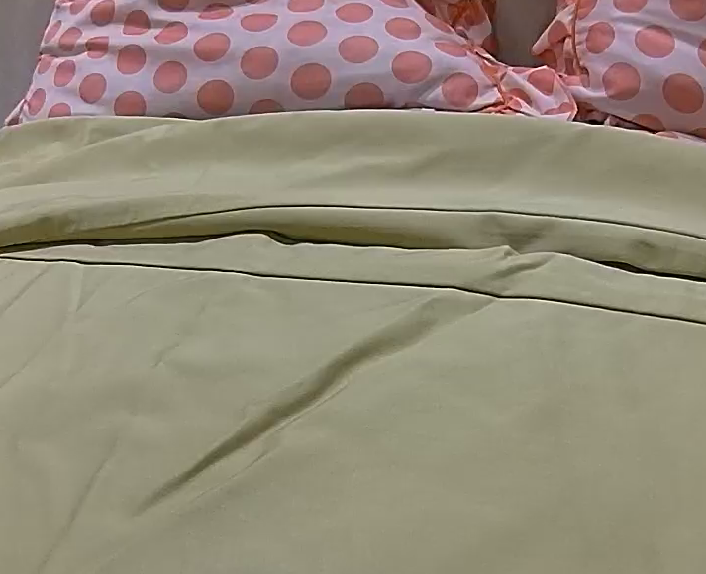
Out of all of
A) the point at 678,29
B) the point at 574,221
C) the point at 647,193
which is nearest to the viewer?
the point at 574,221

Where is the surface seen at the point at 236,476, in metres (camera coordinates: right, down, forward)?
(-0.029, 0.045, 0.141)

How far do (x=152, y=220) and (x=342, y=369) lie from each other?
0.141 metres

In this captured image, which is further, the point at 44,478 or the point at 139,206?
the point at 139,206

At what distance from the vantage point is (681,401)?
0.152 meters

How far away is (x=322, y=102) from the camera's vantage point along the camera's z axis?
43.6 centimetres

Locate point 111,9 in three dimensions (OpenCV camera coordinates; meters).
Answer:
(-0.213, -0.254, 0.470)

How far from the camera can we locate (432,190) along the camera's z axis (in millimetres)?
293

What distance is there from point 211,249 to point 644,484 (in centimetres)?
18.8

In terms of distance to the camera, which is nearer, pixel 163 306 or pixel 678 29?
pixel 163 306

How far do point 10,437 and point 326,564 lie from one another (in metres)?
0.110

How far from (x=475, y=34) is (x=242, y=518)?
1.685ft

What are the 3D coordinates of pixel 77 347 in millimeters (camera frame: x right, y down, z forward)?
(-97, 17, 199)

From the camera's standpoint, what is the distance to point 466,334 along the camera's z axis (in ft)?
0.608

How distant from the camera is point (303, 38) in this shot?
435 millimetres

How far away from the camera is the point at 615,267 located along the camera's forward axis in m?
0.216

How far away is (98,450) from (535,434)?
0.117 m

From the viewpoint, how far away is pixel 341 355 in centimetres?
18.0

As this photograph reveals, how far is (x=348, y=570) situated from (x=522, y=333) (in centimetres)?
9.8

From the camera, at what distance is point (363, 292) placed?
211 millimetres

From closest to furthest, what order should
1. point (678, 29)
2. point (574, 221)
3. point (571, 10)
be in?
point (574, 221) → point (678, 29) → point (571, 10)

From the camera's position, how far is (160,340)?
197mm
